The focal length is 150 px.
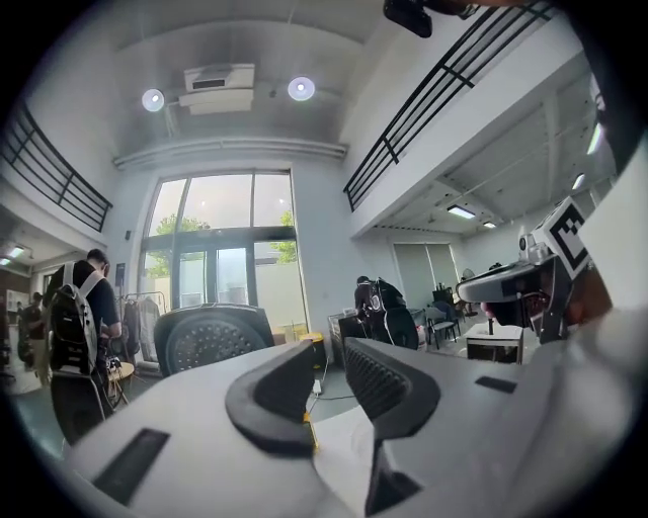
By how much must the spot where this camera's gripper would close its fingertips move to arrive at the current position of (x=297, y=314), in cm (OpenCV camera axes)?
(-60.1, 96.5, 276.9)

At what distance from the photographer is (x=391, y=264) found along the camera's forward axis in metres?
3.587

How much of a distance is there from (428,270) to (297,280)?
3814mm

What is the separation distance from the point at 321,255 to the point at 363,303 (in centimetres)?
162.5

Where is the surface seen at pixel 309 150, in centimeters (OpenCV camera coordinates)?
(-46.1, -284.3, 336.4)

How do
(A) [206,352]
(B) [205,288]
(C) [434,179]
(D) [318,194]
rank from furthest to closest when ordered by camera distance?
(D) [318,194]
(B) [205,288]
(C) [434,179]
(A) [206,352]

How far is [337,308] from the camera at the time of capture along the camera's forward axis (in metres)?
2.882

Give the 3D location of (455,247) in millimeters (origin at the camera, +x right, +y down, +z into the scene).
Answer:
(4977, -581, 4966)

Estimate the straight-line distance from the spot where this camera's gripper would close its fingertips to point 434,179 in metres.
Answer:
2.408

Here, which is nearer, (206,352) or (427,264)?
(206,352)

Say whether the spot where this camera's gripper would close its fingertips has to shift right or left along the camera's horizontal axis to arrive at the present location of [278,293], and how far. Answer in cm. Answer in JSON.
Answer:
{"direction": "left", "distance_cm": 95.5}

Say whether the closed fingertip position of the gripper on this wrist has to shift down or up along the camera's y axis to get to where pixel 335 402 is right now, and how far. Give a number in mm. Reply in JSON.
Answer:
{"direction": "down", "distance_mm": 1473}

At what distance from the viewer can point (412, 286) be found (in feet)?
12.217

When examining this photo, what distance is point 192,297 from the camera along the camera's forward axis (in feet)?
7.594

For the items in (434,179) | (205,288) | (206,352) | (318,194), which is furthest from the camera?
(318,194)

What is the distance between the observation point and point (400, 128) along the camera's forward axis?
1.837 metres

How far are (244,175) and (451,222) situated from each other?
576.6 cm

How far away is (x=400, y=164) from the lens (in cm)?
181.5

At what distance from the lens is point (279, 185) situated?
3493 mm

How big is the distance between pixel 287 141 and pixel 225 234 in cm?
259.0

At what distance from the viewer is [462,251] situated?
4982 millimetres

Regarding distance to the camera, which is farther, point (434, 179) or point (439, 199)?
point (439, 199)

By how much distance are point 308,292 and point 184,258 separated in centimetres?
261.7

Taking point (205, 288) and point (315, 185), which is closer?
point (205, 288)

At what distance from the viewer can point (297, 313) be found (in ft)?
9.464

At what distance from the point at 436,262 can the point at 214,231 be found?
6.151 meters

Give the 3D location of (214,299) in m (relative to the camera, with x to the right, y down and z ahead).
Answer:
(-2.117, 0.708, 2.442)
